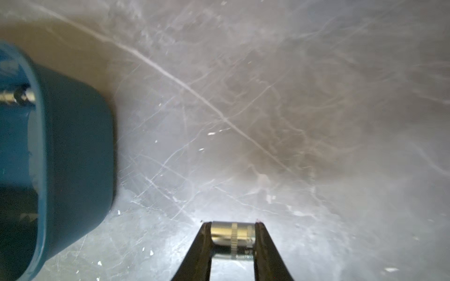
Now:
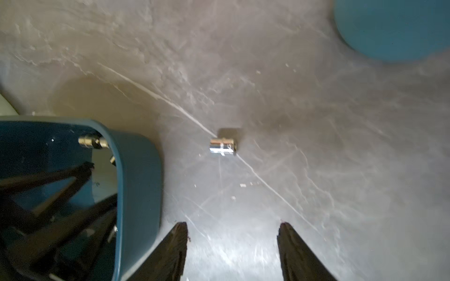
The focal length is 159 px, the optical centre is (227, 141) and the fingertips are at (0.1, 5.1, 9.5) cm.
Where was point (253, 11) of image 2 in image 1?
out of view
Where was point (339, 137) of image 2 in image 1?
[310, 69]
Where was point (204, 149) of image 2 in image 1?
[165, 96]
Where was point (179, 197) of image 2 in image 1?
[138, 157]
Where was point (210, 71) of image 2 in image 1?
[169, 4]
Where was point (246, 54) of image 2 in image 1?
out of view
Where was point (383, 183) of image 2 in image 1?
[354, 114]
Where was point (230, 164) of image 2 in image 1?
[196, 111]
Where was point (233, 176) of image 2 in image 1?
[200, 124]
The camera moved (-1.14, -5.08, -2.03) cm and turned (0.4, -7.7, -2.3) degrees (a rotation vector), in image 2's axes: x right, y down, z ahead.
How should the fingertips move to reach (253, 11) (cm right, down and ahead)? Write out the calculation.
Same point in image 1: out of view, so can't triangulate
Depth by eye: about 17.0 cm
Right of the camera: about 2.7 cm
Down from the camera: about -13.0 cm
Offset = (right, down, depth) - fingertips = (2.7, -13.0, 17.0) - (0.1, 5.1, 9.5) = (2.6, -18.1, 7.5) cm
Is that point where the fingertips would close? no
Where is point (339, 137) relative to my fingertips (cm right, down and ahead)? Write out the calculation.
Same point in image 1: (310, 69)
Lens distortion: small
With the camera's turn undone = (310, 69) rotated by (-0.4, 7.7, 2.3) degrees = (342, 68)
Shift in y = 68 - 137 = -69 px
Pixels from centre = 68 - 141 = -73 px
Depth = (focal length * move down - pixels from centre * move ahead) / shift = (159 * (-5.08) - (-73) * (-2.03)) / (-69) = (-807.72 - 148.19) / (-69) = -955.91 / (-69) = 13.9 cm
Right of the camera = (x - centre x) * depth / focal length = (339 - 227) * 13.9 / 159 = 9.8 cm
Down from the camera = (y - centre y) * depth / focal length = (137 - 141) * 13.9 / 159 = -0.3 cm
Offset = (right, down, depth) - fingertips = (9.8, -0.3, 13.9) - (0.1, 5.1, 9.5) = (9.7, -5.4, 4.4) cm
Is that point where the fingertips would close? no
